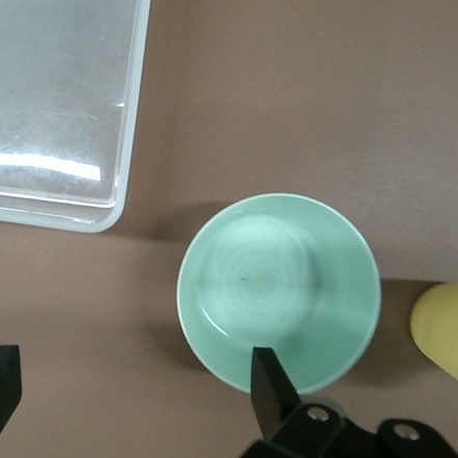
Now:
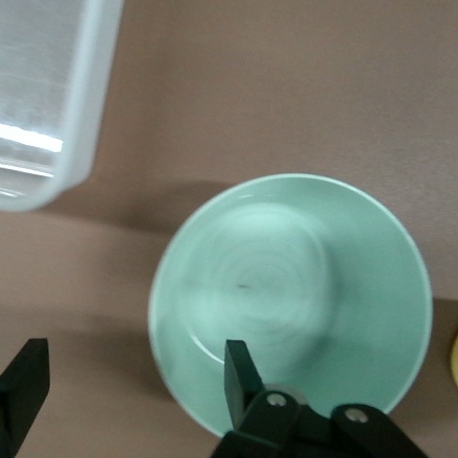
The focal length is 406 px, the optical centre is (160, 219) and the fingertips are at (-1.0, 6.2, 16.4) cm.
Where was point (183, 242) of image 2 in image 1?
[196, 248]
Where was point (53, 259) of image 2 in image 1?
[100, 268]
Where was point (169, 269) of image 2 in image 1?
[187, 270]
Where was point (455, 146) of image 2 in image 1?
[398, 161]
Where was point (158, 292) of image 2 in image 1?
[180, 288]
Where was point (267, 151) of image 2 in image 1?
[255, 176]
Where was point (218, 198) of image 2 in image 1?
[220, 214]
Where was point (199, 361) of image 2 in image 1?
[215, 337]
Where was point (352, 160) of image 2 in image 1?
[320, 177]
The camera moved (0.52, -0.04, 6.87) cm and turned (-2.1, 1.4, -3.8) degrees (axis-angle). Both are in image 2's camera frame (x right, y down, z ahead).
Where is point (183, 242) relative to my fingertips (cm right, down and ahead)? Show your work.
In image 1: (196, 248)
Lens distortion: small
Corrected for the turn = (196, 248) rotated by (2.1, -1.4, 3.8) degrees = (184, 235)
Shift in y = 235 - 242 = -7 px, too small to triangulate
Estimated depth ≈ 20.0 cm
Right of the camera = (x - centre x) * depth / focal length = (183 - 160) * 20.0 / 406 = 1.1 cm
Down from the camera = (y - centre y) * depth / focal length = (242 - 219) * 20.0 / 406 = 1.1 cm
From the fingertips = (right, down, depth) - fingertips = (1.1, 1.1, 20.0) - (-1.0, 6.2, 16.4) = (2.1, -5.1, 3.6) cm
Between the fingers? no
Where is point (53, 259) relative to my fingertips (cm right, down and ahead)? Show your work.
In image 1: (100, 268)
Lens distortion: small
Corrected for the turn = (100, 268) rotated by (2.1, -1.4, 3.8) degrees = (87, 249)
Shift in x = 87 - 53 = 34 px
Pixels from centre = 87 - 160 = -73 px
Depth = (focal length * move right - pixels from centre * move ahead) / shift = (406 * 0.52 - (-73) * 6.87) / 34 = (211.12 - (-501.51)) / 34 = 712.63 / 34 = 21.0 cm
Right of the camera = (x - centre x) * depth / focal length = (53 - 160) * 21.0 / 406 = -5.5 cm
Down from the camera = (y - centre y) * depth / focal length = (259 - 219) * 21.0 / 406 = 2.1 cm
From the fingertips = (right, down, depth) - fingertips = (-5.5, 2.1, 21.0) - (-1.0, 6.2, 16.4) = (-4.5, -4.1, 4.6) cm
Between the fingers? no
